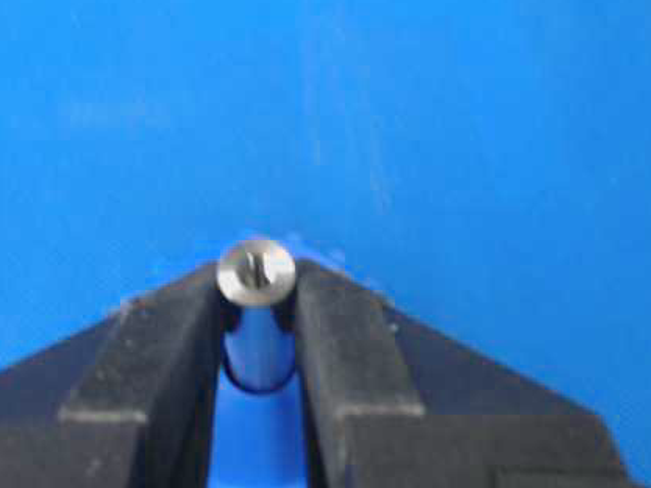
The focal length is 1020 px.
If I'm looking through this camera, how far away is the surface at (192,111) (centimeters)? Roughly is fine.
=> 25 cm
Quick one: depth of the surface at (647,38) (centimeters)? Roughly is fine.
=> 27 cm
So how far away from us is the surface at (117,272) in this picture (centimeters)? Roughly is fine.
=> 23 cm
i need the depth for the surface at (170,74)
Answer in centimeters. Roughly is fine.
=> 25 cm
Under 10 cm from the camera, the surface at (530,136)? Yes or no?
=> No
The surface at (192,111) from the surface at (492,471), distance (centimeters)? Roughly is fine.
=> 18 cm
